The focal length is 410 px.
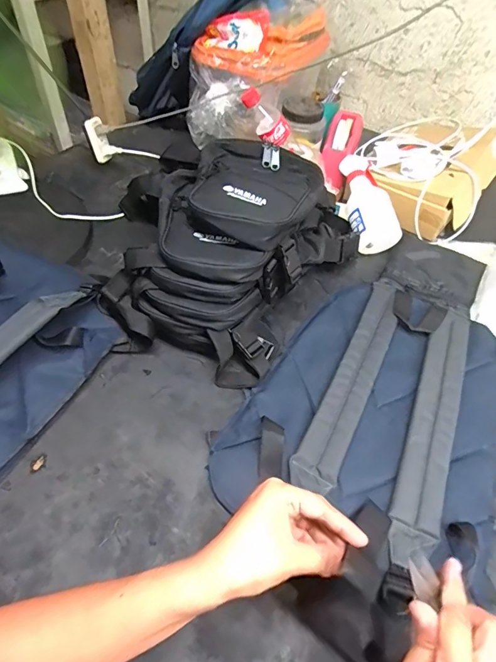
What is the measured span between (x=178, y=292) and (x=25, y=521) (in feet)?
1.02

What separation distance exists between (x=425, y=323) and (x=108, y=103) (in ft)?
3.46

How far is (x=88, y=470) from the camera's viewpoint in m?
0.48

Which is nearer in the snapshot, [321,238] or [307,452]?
[307,452]

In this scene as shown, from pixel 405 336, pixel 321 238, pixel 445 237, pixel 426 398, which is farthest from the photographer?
pixel 445 237

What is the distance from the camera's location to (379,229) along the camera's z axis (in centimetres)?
72.2

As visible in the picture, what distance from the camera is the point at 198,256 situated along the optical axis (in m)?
0.52

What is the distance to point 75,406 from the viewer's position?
0.53 m

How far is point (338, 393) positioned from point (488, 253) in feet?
1.49

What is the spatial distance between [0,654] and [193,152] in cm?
75.5

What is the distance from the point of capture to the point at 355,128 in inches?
34.11

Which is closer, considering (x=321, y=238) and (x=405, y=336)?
(x=405, y=336)

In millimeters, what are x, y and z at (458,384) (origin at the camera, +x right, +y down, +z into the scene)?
(287, 73, 557)

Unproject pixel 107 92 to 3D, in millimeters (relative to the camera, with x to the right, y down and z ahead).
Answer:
(-382, -651, 1115)

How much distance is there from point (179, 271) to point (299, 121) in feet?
1.62

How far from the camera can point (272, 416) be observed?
526mm

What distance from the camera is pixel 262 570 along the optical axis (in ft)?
0.93

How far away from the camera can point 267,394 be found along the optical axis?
1.799 feet

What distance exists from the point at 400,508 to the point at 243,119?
0.76m

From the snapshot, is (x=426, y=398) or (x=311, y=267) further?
(x=311, y=267)

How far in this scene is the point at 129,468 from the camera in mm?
481

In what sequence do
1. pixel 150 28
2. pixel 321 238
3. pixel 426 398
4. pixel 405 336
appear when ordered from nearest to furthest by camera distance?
pixel 426 398 < pixel 405 336 < pixel 321 238 < pixel 150 28

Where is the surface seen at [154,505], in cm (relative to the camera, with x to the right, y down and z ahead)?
(-10.5, 19.6, 46.0)
